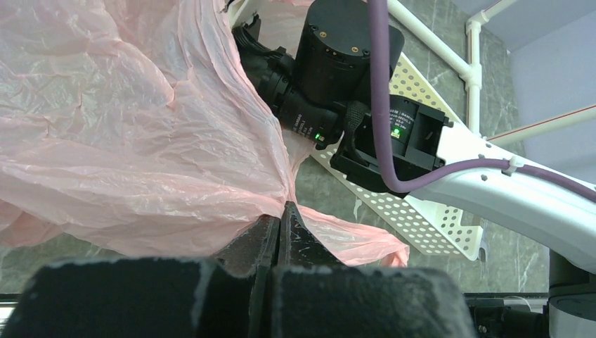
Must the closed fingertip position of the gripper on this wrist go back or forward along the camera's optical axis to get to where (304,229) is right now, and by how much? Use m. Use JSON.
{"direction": "back", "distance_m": 0.046}

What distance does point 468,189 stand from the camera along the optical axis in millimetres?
248

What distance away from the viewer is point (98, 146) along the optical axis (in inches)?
6.49

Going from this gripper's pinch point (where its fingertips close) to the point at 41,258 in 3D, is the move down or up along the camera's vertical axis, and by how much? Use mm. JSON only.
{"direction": "down", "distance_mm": 58}

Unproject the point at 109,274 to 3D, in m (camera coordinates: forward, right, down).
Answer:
(0.033, -0.021, 0.011)

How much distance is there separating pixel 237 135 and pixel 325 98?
8.7 cm

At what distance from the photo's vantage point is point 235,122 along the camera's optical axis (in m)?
0.167

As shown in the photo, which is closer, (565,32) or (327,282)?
(327,282)

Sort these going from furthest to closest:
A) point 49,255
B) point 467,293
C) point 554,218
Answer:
point 467,293, point 49,255, point 554,218

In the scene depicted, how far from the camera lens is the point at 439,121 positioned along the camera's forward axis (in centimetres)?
26.0

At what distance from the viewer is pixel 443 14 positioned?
0.746m

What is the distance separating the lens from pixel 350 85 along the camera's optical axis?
0.696ft

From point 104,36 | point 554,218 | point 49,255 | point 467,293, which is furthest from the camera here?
point 467,293

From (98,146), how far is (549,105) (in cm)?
105.3

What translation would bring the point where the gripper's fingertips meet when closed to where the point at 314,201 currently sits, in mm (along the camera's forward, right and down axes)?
(269, 30, 24)

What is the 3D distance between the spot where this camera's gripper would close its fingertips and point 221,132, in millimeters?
54

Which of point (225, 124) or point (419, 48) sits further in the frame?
point (419, 48)

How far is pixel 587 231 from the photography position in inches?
9.23

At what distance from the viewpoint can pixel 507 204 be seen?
0.245m

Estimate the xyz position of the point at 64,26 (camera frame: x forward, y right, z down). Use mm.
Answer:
(173, -134, -83)

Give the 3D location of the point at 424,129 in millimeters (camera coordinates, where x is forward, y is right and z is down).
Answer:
(256, 108, -35)

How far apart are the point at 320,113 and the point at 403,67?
0.992 feet

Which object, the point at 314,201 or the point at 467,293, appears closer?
the point at 314,201

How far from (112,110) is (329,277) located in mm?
180

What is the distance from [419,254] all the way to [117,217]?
1.535ft

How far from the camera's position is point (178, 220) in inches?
5.91

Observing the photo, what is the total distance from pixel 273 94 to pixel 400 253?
15.0 centimetres
